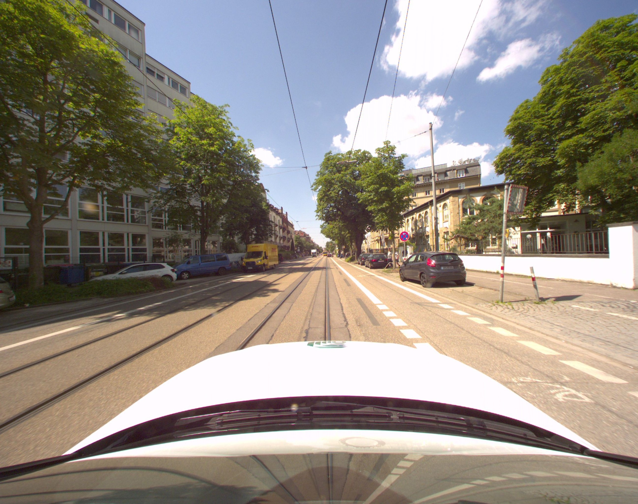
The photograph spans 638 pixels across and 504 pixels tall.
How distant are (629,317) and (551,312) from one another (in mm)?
1108

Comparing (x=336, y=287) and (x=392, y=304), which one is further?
(x=336, y=287)

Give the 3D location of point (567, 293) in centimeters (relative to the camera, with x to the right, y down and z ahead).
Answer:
(716, 123, 700)

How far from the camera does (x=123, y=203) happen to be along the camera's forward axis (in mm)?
22442

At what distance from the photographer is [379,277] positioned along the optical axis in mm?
14280

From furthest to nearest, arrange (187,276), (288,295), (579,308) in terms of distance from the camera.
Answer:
(187,276), (288,295), (579,308)

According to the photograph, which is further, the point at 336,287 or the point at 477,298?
the point at 336,287

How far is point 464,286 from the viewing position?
9.39m

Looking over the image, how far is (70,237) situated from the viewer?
1919 centimetres

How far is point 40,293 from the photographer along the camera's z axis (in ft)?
31.1

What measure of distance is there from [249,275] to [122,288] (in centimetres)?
917

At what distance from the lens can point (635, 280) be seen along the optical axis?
272 inches

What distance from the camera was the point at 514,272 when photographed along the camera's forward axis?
1126cm

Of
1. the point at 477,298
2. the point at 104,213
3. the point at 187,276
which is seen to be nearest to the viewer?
the point at 477,298

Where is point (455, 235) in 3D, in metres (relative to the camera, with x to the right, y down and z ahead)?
(11.53, -1.28, 20.76)

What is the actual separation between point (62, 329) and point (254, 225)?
1142 inches

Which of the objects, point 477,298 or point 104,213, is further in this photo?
point 104,213

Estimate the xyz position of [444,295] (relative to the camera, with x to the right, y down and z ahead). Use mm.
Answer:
(4065, 1489, 7991)

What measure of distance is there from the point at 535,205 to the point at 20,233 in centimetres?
4128

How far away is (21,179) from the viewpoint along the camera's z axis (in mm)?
8914

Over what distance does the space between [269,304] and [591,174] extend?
17488mm

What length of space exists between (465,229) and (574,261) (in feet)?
43.6

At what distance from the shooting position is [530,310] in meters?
5.72
